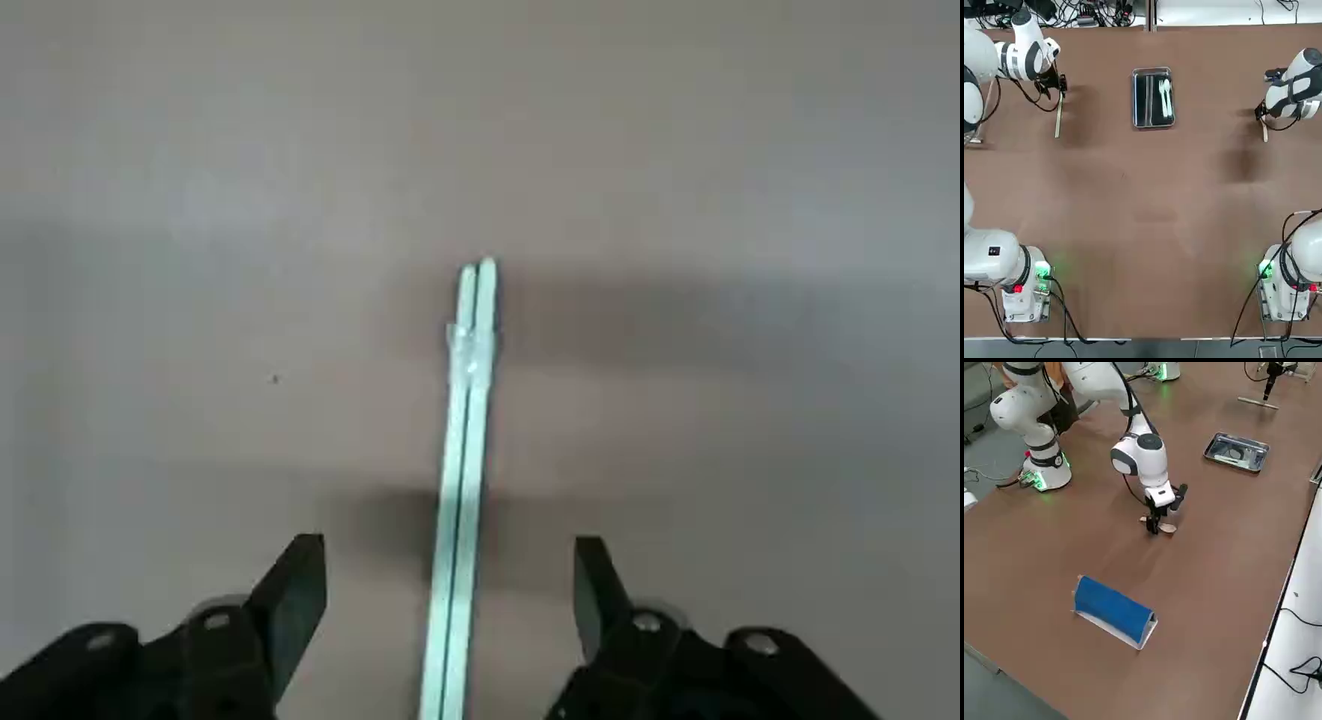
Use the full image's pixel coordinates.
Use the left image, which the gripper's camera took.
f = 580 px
Moving straight along its axis, the tool tip reaches the level of the chopsticks @ 467,466 after 39 millimeters.
The up/down move of the end effector in its own frame that lines it up with the chopsticks @ 467,466 is 13 millimeters up.
